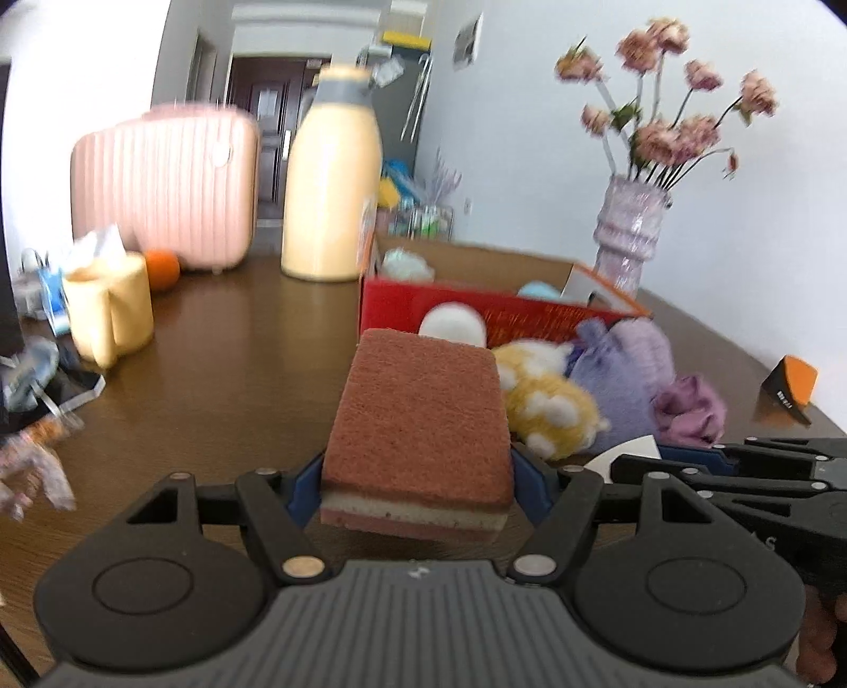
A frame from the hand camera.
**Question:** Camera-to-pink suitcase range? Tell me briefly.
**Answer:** I'd say 42.0 cm.

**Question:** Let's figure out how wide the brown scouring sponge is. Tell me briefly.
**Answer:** I'd estimate 6.3 cm.

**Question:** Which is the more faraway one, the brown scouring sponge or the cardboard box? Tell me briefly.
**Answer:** The more distant is the cardboard box.

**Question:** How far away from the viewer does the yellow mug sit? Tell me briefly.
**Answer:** 25.6 cm, roughly.

